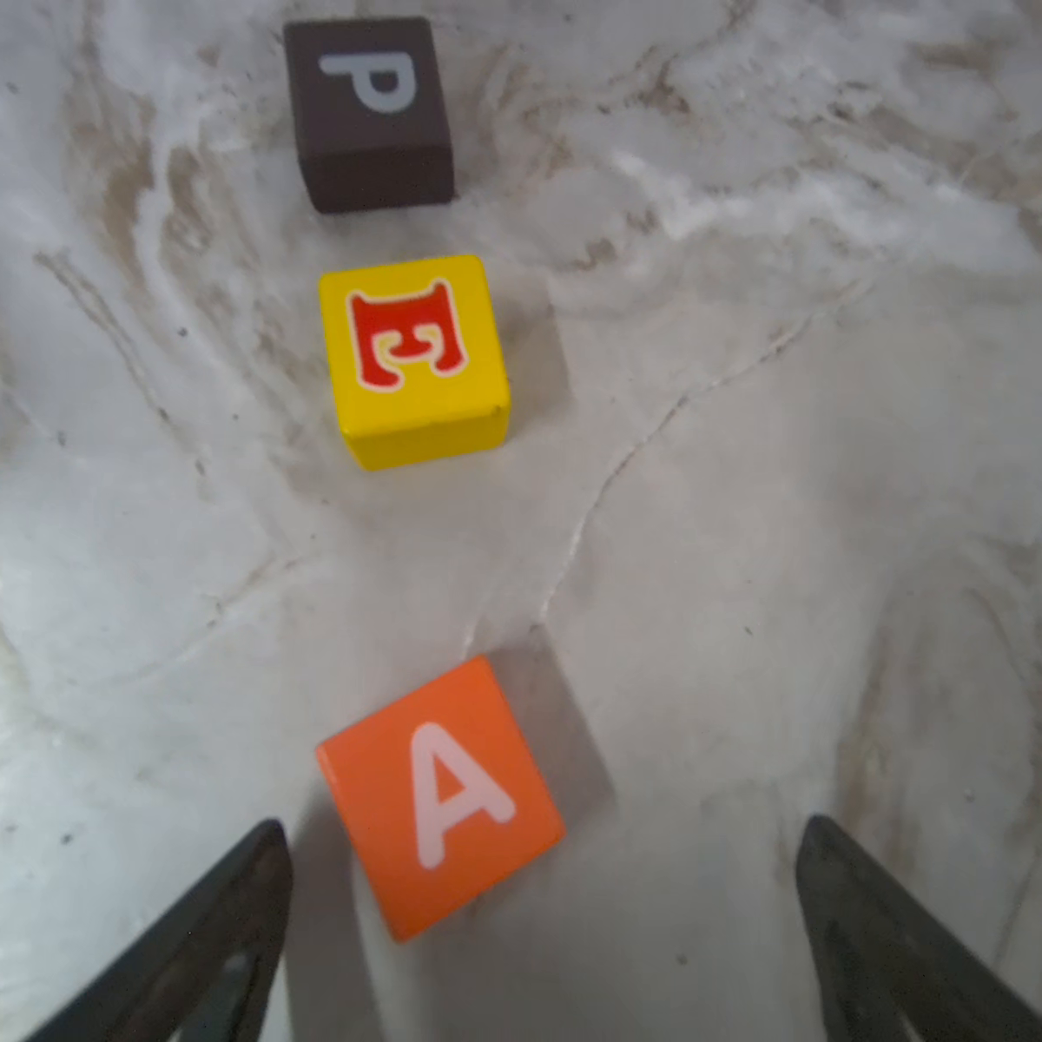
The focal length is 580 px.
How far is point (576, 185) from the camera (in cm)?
13.1
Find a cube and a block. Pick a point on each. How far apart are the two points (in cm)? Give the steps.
Cube: at (423, 399), depth ≈ 9.6 cm
Block: at (440, 794), depth ≈ 8.9 cm
Gap across the image ≈ 5.7 cm
Depth gap = 9.6 − 8.9 = 0.7 cm
Total distance = √(gap across the image² + depth gap²) = √(5.7² + 0.7²) = 5.7 cm
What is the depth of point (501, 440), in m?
0.11
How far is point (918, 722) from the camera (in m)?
0.12
